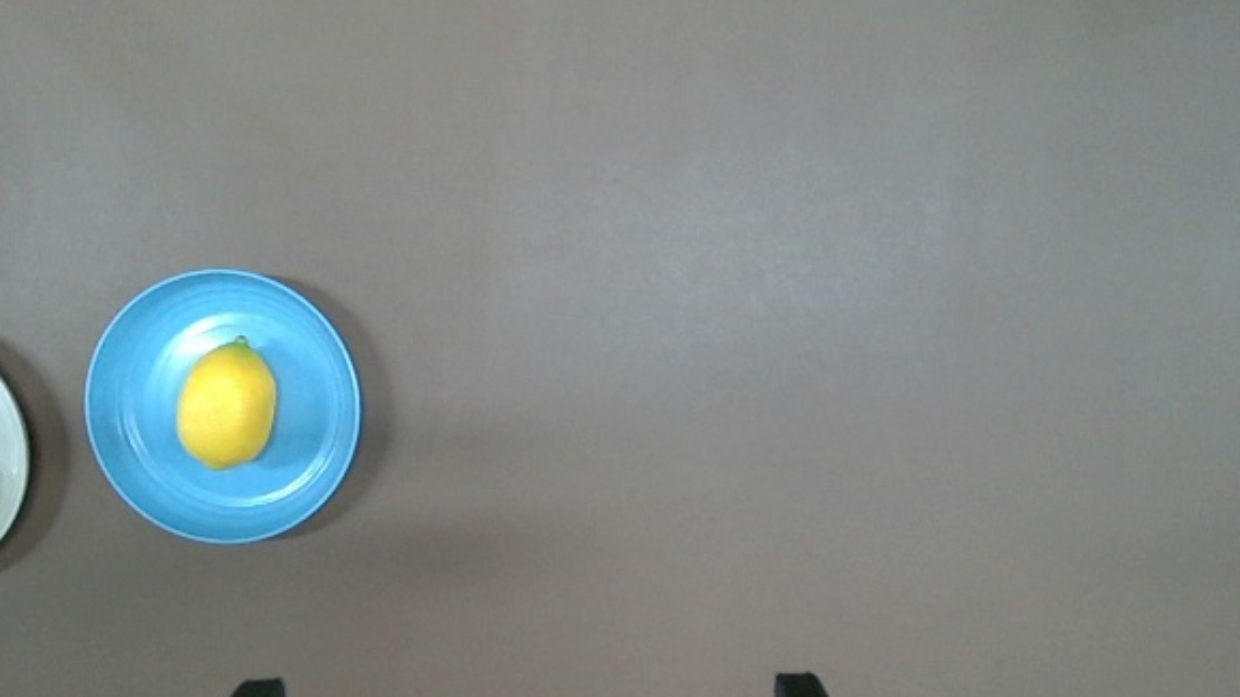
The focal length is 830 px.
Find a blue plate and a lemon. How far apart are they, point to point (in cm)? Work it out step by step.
Blue plate: pixel (191, 313), depth ≈ 60.9 cm
Lemon: pixel (225, 413), depth ≈ 55.8 cm
Offset in the image plane ≈ 8.7 cm
Depth offset = 60.9 − 55.8 = 5.1 cm
Distance = √(offset in the image plane² + depth offset²) = √(8.7² + 5.1²) = 10.1 cm
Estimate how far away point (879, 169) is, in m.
0.607
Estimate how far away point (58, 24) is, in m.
0.607
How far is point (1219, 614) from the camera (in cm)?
62.7
